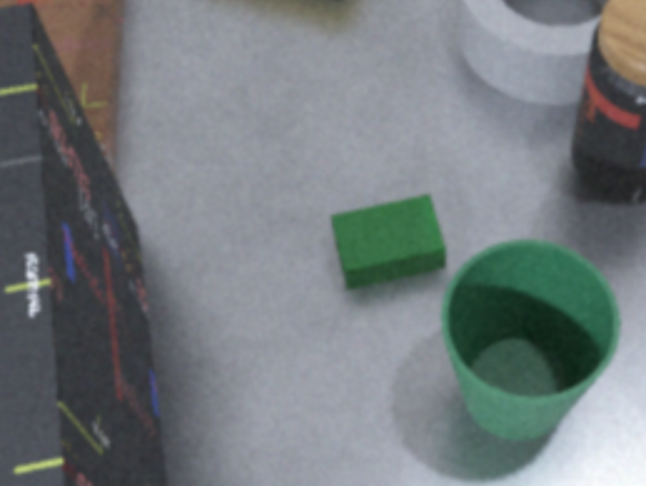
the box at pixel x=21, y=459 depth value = 38.6 centimetres.
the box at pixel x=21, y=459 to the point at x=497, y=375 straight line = 27.3 centimetres.
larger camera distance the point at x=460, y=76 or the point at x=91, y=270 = The point at x=460, y=76.
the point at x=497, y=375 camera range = 58.2 centimetres.
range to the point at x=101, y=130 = 65.7 centimetres.
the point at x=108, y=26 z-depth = 69.3 centimetres.
